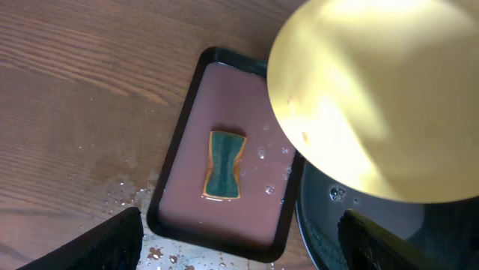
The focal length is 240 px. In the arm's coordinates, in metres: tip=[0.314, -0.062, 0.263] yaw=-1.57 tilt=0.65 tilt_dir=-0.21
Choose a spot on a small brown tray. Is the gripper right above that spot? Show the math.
Small brown tray: pixel (187, 187)
Where the gripper would land: (211, 190)
Error right in the image ~ -0.034 m
Error up in the image ~ 0.004 m
Image right, in the arm's axes = (cos(yaw), sin(yaw)) = (cos(-1.57), sin(-1.57)) = (0.001, -1.000)
Image up, in the arm's axes = (-sin(yaw), cos(yaw)) = (1.000, 0.001)
Move = error right * image right + error up * image up = -0.034 * (0.001, -1.000) + 0.004 * (1.000, 0.001) = (0.004, 0.034) m
Goal = tip + move = (0.314, -0.062) + (0.004, 0.034) = (0.318, -0.028) m
Distance to move = sqrt(0.004**2 + 0.034**2) = 0.034 m
Lined up (within 0.02 m)? 0.034 >= 0.02, so no
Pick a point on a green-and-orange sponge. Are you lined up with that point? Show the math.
Green-and-orange sponge: pixel (224, 165)
Where the gripper would land: (211, 190)
Error right in the image ~ 0.016 m
Error up in the image ~ 0.036 m
Image right, in the arm's axes = (cos(yaw), sin(yaw)) = (cos(-1.57), sin(-1.57)) = (0.001, -1.000)
Image up, in the arm's axes = (-sin(yaw), cos(yaw)) = (1.000, 0.001)
Move = error right * image right + error up * image up = 0.016 * (0.001, -1.000) + 0.036 * (1.000, 0.001) = (0.036, -0.016) m
Goal = tip + move = (0.314, -0.062) + (0.036, -0.016) = (0.350, -0.078) m
Distance to move = sqrt(0.036**2 + (-0.016)**2) = 0.039 m
Lined up (within 0.02 m)? 0.039 >= 0.02, so no
